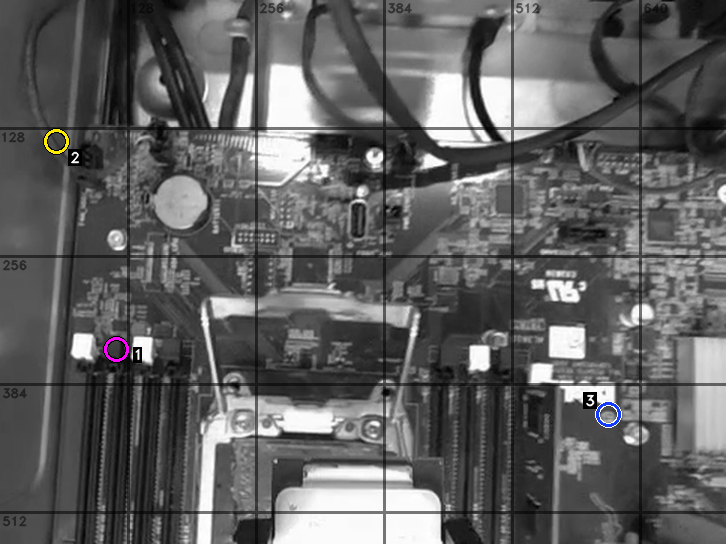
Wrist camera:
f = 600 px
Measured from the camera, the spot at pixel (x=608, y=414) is 223 mm away.
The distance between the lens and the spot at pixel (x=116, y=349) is 197 mm.
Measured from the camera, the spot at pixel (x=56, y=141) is 189 mm away.
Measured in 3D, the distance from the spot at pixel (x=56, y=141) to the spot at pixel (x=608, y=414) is 216 mm.
